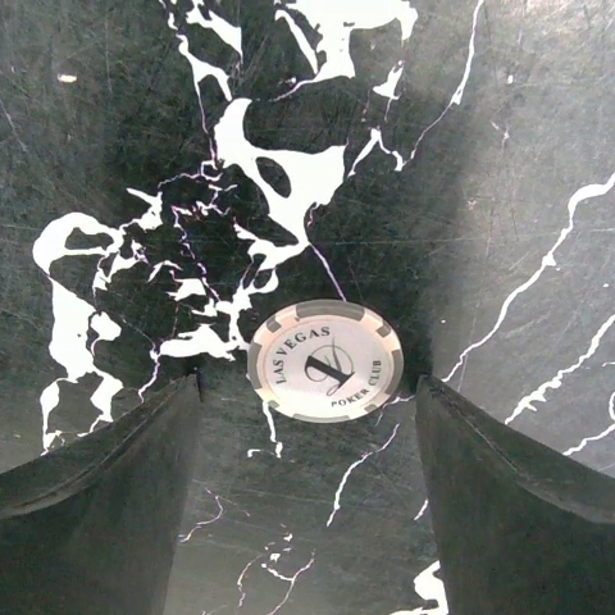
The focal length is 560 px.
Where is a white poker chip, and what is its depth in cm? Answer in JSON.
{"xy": [326, 352], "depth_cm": 14.0}
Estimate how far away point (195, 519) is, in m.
0.188
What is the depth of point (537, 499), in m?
0.068
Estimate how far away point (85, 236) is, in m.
0.124
